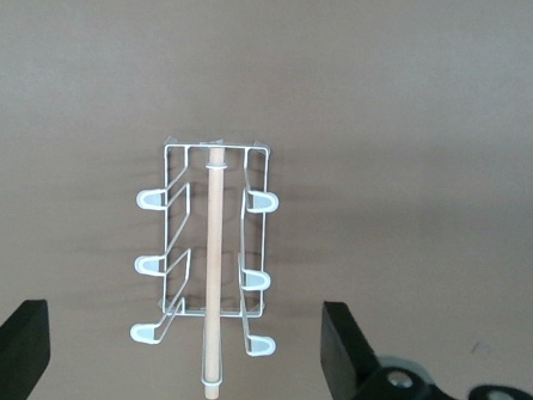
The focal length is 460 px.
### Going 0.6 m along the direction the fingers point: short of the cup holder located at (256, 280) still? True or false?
false

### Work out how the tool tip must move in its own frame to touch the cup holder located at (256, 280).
0.051 m right, 0.087 m down and 0.286 m forward

